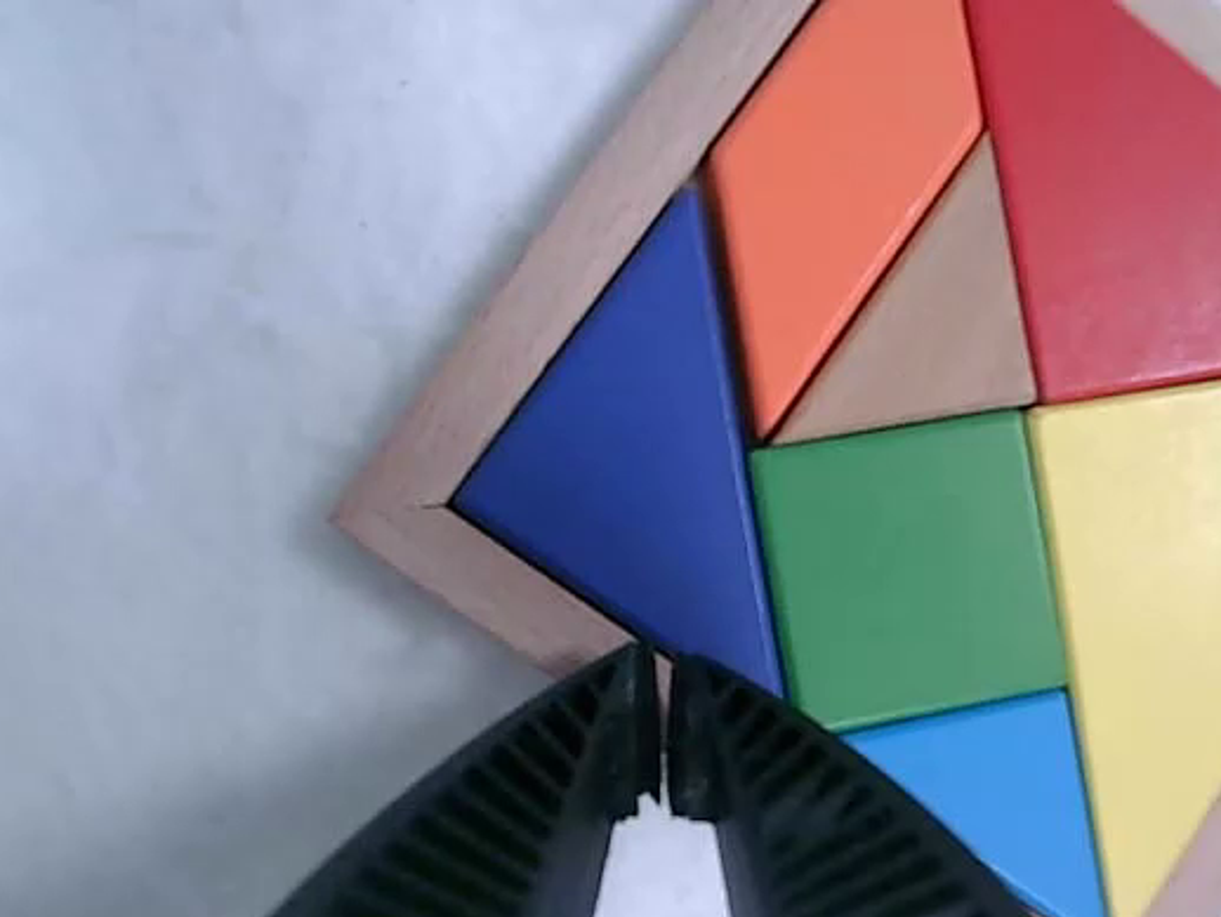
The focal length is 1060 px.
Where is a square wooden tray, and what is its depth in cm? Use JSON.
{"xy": [578, 288], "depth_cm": 12.7}
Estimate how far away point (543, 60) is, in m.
0.131
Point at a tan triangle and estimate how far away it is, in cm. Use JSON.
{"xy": [929, 342], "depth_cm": 12.9}
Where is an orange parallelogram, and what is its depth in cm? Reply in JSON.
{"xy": [835, 192], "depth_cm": 12.8}
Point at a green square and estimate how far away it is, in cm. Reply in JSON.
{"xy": [906, 569], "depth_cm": 12.9}
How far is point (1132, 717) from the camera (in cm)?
13.0
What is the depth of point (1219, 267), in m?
0.134
